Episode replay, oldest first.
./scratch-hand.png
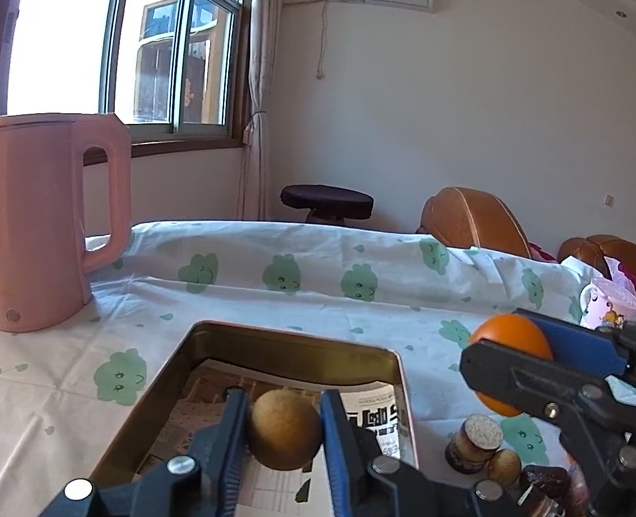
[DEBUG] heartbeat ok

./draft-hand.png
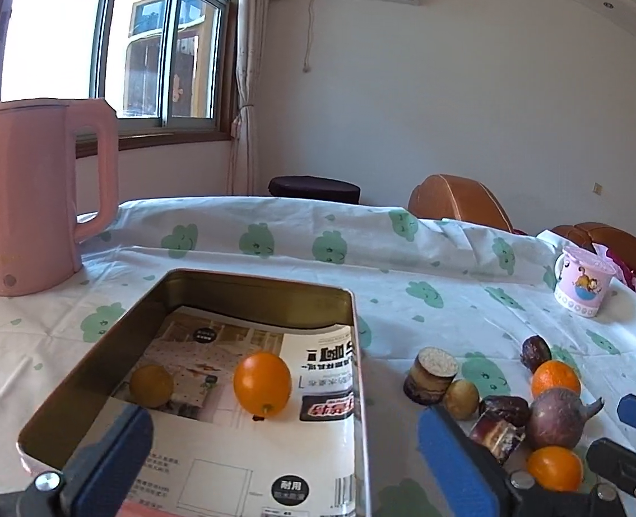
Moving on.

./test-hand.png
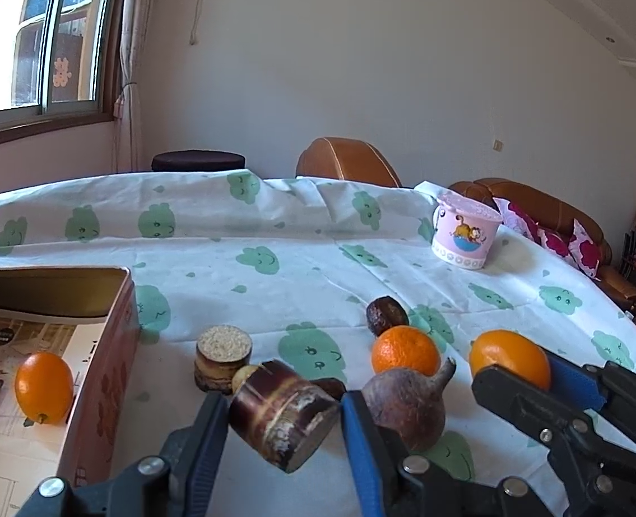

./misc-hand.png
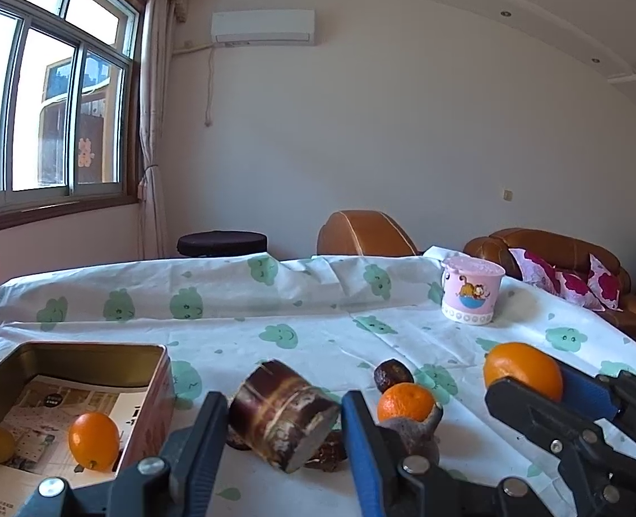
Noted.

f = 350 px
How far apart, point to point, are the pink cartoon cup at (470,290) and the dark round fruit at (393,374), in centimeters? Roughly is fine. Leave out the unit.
25
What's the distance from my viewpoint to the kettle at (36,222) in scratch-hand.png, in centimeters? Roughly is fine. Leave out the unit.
24
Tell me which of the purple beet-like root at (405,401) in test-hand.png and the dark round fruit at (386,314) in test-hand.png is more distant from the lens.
dark round fruit
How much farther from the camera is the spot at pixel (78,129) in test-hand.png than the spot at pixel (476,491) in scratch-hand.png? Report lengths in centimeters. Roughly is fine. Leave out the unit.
145
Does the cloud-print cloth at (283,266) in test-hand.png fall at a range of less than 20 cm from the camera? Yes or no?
No.
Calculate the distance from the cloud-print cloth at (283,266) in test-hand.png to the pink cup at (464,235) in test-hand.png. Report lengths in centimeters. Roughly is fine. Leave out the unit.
26
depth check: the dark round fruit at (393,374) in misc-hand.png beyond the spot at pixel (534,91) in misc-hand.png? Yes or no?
No.
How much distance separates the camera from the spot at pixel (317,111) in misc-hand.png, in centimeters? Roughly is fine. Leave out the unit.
247
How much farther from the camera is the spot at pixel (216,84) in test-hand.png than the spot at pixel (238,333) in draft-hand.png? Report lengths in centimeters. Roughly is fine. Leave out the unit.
193
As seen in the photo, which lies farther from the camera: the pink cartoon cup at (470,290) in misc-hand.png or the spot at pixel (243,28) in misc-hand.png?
spot at pixel (243,28) in misc-hand.png
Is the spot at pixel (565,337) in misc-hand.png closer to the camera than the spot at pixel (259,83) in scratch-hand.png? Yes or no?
Yes.
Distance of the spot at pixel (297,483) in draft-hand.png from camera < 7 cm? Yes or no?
No.
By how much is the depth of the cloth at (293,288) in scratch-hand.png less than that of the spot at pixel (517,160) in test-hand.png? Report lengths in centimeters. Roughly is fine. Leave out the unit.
223
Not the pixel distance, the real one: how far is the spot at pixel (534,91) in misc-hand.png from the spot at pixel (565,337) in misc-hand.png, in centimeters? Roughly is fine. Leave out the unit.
321
